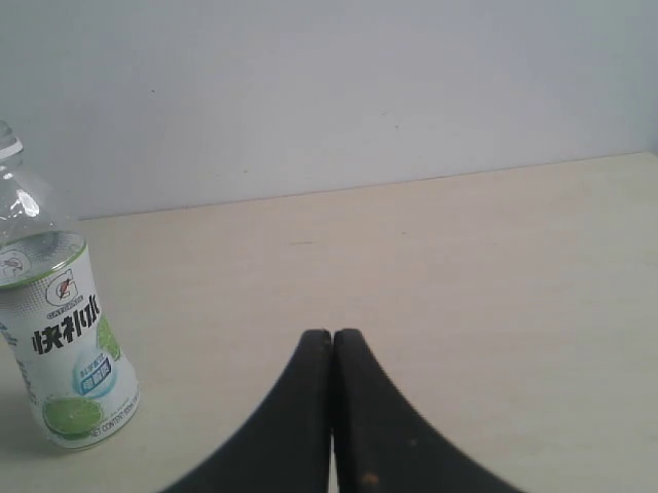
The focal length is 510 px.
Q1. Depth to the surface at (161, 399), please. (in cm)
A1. about 40 centimeters

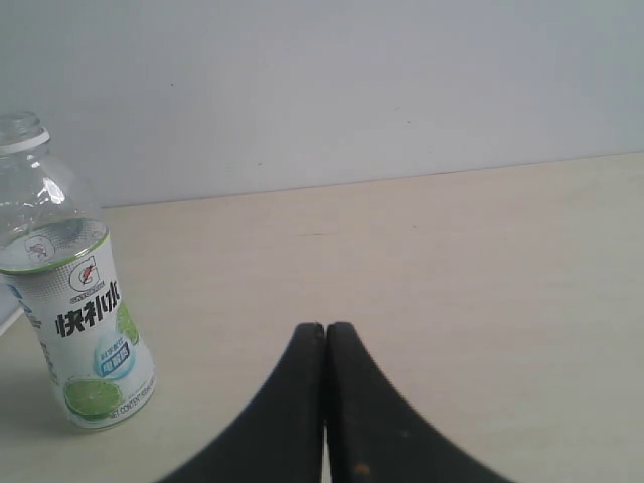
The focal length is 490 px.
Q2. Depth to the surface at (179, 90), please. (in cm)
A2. about 65 centimeters

